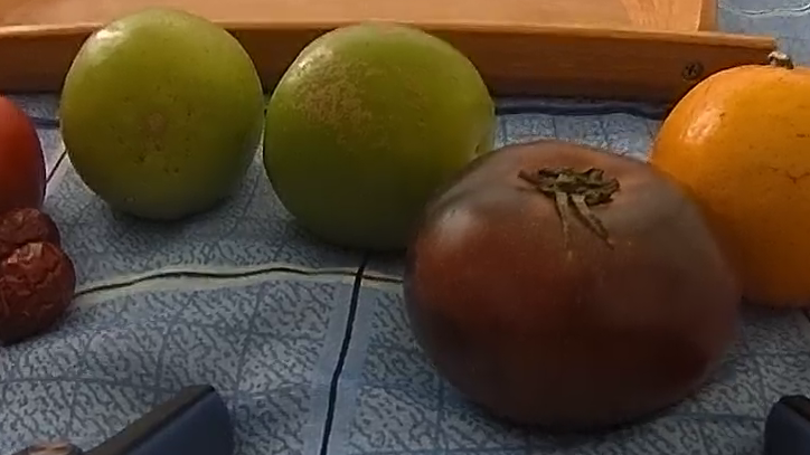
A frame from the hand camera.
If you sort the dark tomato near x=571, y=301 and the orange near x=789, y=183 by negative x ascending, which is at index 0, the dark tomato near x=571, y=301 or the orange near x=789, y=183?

the orange

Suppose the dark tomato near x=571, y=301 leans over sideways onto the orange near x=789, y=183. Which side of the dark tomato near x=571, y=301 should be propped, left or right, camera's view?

right

